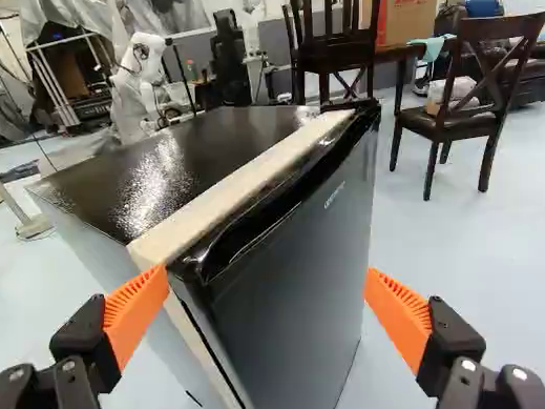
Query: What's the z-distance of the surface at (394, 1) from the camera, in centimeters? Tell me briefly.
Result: Measured from the camera, the surface at (394, 1) is 206.9 centimeters away.
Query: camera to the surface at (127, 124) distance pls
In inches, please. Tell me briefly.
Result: From the viewpoint of this photo, the surface at (127, 124) is 107.2 inches away.
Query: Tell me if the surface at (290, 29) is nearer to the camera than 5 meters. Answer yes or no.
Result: yes
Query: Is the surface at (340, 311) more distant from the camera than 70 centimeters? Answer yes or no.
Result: no
